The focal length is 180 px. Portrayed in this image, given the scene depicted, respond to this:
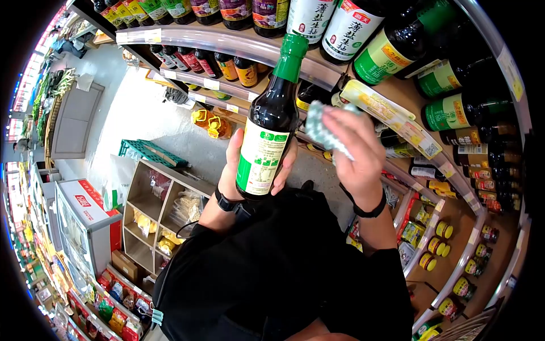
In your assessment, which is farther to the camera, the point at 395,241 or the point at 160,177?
the point at 160,177

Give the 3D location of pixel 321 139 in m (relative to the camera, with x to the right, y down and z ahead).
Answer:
(0.066, -0.044, 0.219)

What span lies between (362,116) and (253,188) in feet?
0.614

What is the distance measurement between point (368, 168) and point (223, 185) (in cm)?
28.0

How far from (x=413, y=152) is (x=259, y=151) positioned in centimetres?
51.6

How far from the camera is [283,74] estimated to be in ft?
0.587

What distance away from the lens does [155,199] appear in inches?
41.73

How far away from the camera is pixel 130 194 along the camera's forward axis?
82.4cm

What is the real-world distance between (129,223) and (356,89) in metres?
1.328

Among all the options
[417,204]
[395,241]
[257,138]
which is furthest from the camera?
[417,204]

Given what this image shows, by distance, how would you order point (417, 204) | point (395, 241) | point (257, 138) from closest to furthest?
point (257, 138), point (395, 241), point (417, 204)

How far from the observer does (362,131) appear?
0.652 feet

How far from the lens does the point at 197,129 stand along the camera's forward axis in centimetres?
155.8

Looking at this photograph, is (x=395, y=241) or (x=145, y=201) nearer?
(x=395, y=241)

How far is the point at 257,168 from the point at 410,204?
123.7cm

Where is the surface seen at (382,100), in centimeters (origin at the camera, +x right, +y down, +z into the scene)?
(21.7, -14.2, 26.9)

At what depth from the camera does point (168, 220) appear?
908 millimetres

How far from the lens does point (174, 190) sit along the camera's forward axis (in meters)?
0.889

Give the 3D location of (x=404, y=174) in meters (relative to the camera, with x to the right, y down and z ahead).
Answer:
(0.598, 0.006, 0.620)

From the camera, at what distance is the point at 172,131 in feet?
5.086

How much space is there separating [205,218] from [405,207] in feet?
4.099

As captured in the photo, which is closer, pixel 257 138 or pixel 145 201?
pixel 257 138

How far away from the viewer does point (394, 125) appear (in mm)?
299
